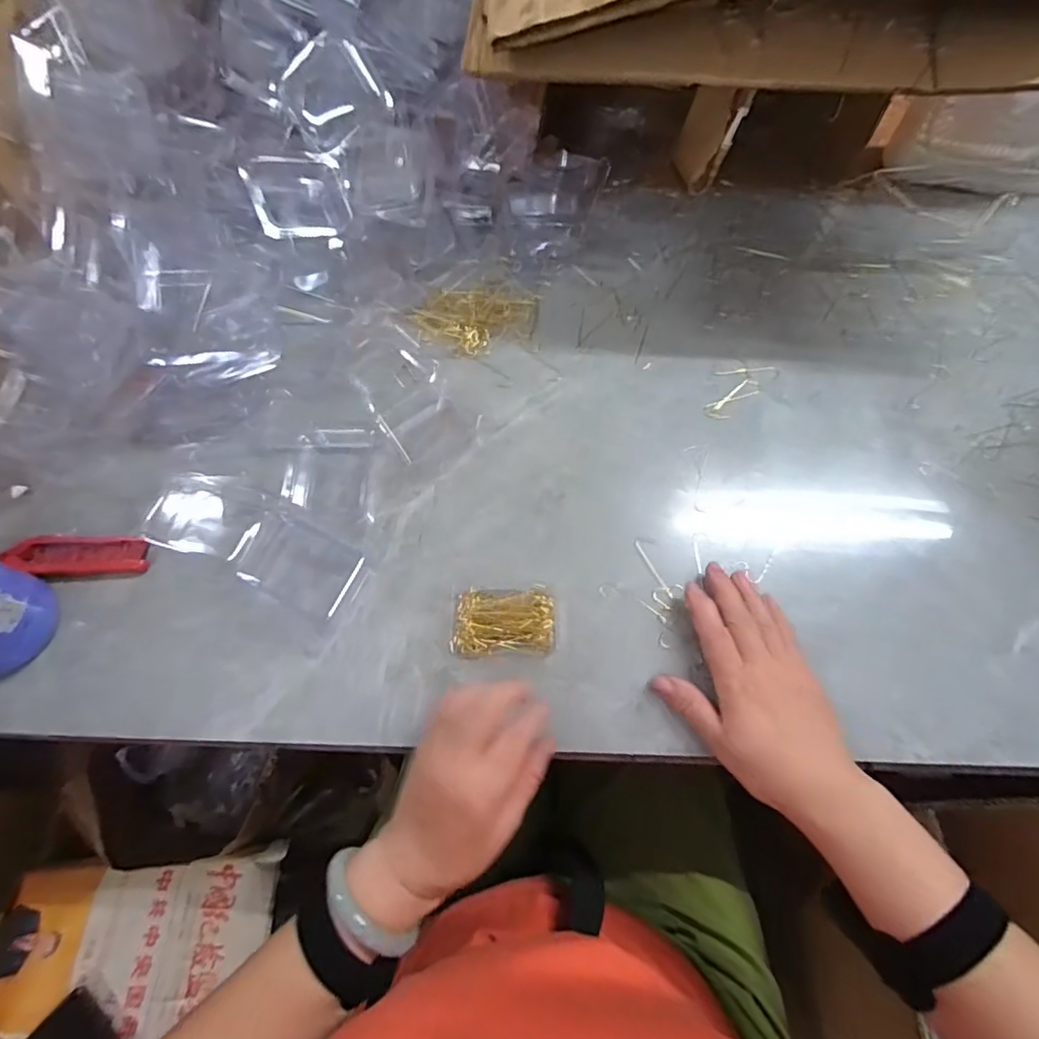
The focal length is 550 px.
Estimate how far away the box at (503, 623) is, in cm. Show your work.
Opposite edges: (452, 626), (555, 622)
Physical size: about 7.6 cm
Size in the image = sqrt((555 - 452)^2 + (626 - 622)^2) = 103 px
Depth = focal length * physical size / size in the image = 550 * 7.6 / 103 = 40.6 cm
